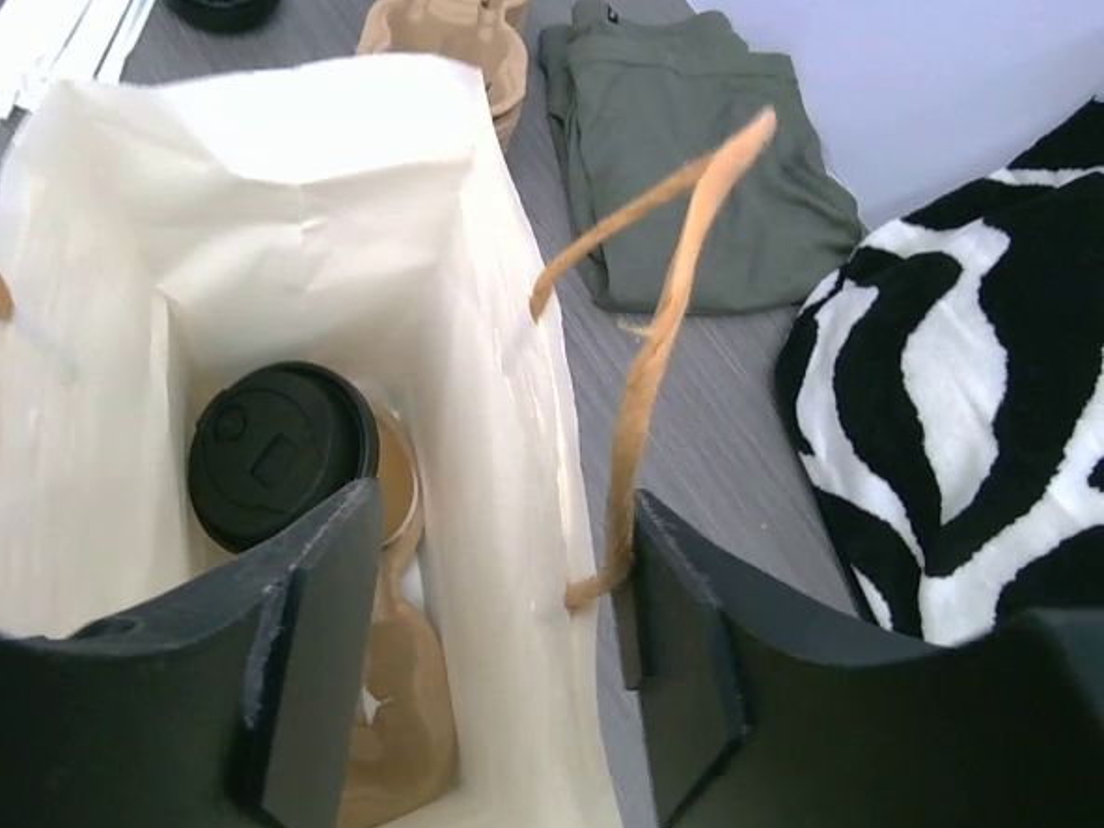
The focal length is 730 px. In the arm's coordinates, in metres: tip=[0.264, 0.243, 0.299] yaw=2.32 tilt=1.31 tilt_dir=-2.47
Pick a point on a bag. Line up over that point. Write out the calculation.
Bag: at (191, 235)
Spot straight below the gripper: (370, 656)
Offset right in the picture ≈ -0.085 m
Offset up in the picture ≈ 0.107 m
Picture right, in the arm's axes = (cos(yaw), sin(yaw)) = (cos(2.32), sin(2.32)) = (-0.681, 0.732)
Picture up, in the arm's axes = (-sin(yaw), cos(yaw)) = (-0.732, -0.681)
Move = offset right × picture right + offset up × picture up = -0.085 × (-0.681, 0.732) + 0.107 × (-0.732, -0.681) = (-0.020, -0.135) m
New position = tip + move = (0.264, 0.243) + (-0.020, -0.135) = (0.244, 0.108) m
Length of the move = √((-0.020)² + (-0.135)²) = 0.136 m
Lined up before moving (within 0.02 m)? 0.136 ≥ 0.02, so no
